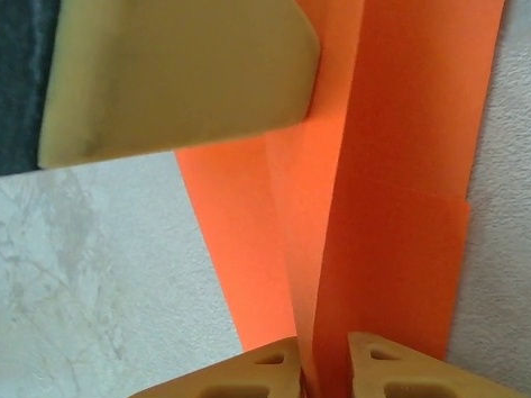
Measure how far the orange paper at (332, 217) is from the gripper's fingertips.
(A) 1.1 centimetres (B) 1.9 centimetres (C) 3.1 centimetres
C
